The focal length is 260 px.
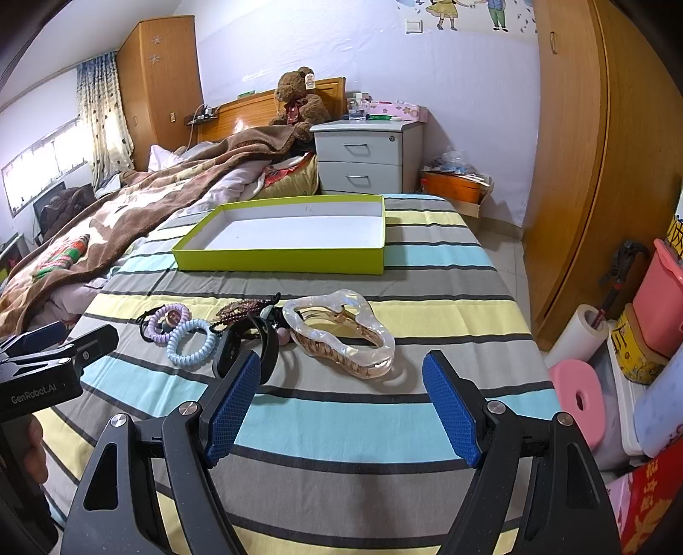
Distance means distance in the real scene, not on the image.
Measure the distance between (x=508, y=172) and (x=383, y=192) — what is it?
734mm

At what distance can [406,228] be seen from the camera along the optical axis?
13.97 inches

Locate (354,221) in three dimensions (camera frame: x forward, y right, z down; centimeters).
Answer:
(37.8, 2.2, -9.5)

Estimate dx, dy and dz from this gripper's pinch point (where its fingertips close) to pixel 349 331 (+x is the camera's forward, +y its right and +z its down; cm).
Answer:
(9.3, 0.8, 0.2)

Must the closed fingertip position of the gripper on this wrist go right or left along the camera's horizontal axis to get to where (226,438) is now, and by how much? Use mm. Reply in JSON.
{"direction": "left", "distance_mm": 38}

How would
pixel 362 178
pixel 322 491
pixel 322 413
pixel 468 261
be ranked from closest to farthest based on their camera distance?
pixel 322 491, pixel 322 413, pixel 468 261, pixel 362 178

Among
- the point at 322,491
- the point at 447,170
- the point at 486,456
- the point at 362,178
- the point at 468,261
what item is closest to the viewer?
the point at 486,456

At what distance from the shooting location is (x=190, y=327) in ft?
0.752

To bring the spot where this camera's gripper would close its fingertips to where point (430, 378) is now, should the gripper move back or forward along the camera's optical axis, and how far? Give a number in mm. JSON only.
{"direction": "back", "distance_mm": 27}

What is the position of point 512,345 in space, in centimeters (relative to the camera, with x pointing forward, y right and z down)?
(18.9, 15.0, 5.1)

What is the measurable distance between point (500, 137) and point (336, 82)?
921 millimetres

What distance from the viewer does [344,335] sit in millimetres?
220

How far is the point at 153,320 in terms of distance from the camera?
23.6 cm

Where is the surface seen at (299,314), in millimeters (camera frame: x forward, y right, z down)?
(202, -31, 21)

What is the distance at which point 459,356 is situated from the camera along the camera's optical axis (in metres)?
0.191

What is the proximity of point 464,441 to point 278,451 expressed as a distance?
128 millimetres

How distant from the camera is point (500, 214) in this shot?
1.237m

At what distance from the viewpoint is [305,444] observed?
15.0cm

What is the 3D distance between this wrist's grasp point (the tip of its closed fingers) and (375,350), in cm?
4.7

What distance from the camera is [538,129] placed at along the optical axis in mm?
853

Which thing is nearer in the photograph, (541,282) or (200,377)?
(200,377)

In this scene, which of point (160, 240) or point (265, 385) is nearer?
point (265, 385)

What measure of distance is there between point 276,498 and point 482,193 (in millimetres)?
1289

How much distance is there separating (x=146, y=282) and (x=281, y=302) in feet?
0.760

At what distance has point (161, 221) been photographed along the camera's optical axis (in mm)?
639

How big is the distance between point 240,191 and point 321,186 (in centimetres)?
42.7

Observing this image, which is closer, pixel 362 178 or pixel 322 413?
pixel 322 413
